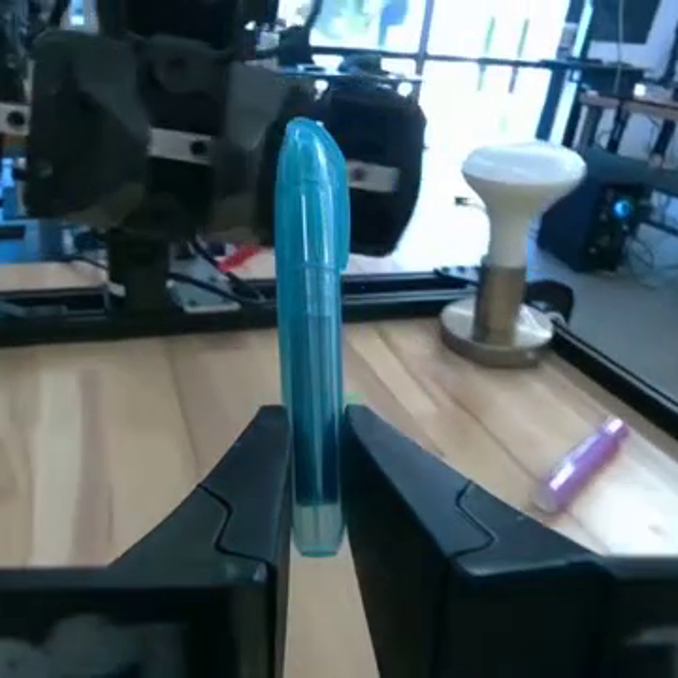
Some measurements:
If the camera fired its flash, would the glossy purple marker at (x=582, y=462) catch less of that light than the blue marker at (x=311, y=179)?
yes
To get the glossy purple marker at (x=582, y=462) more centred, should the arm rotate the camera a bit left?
no
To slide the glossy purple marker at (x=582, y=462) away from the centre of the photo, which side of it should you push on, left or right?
left
